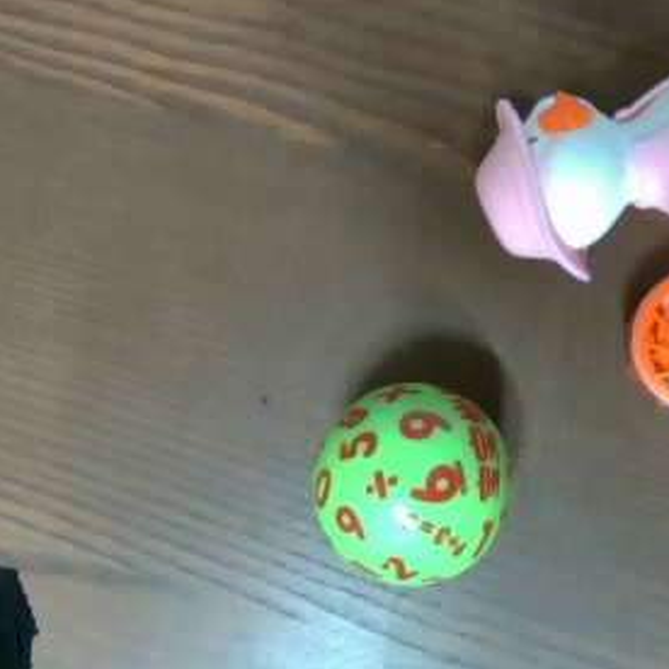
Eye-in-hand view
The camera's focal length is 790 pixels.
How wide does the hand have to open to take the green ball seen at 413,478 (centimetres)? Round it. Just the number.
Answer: 6
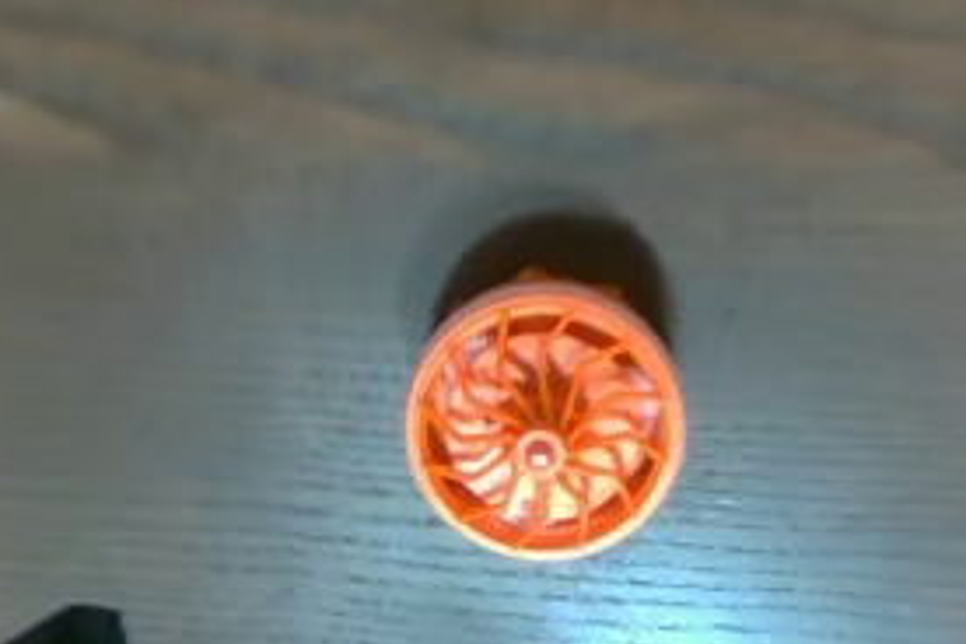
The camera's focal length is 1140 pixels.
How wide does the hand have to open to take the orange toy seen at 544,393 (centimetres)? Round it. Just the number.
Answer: 5
